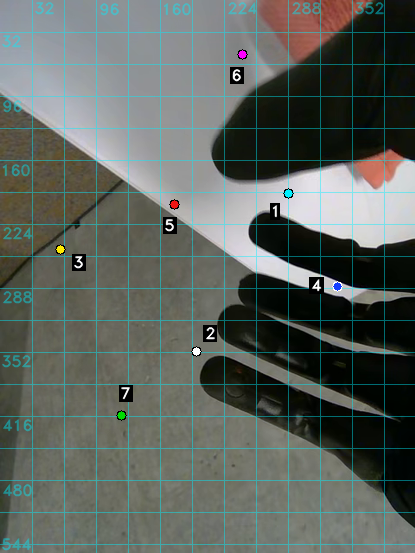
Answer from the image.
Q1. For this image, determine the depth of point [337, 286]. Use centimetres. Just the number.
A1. 51.3

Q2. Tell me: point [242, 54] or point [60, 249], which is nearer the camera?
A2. point [242, 54]

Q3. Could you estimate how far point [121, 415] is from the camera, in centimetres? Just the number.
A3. 79.5

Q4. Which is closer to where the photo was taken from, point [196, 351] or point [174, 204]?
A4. point [174, 204]

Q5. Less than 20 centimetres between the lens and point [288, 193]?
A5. No

